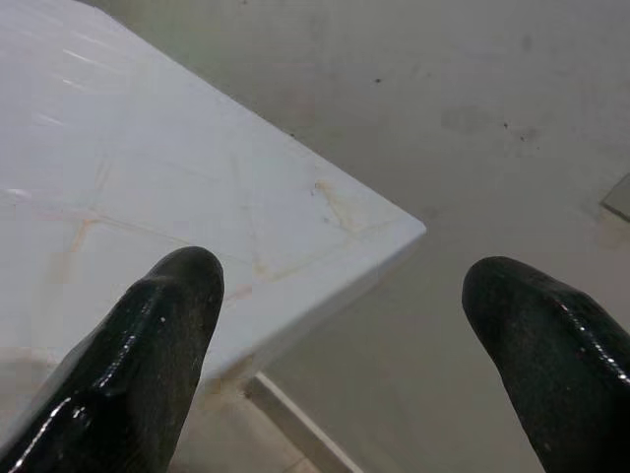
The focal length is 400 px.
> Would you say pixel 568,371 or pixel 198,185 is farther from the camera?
pixel 198,185
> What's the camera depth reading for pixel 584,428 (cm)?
about 6.4 cm
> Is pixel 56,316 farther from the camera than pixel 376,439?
nope
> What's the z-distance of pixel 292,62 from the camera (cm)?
about 83.3 cm
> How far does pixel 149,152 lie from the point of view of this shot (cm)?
about 35.6 cm
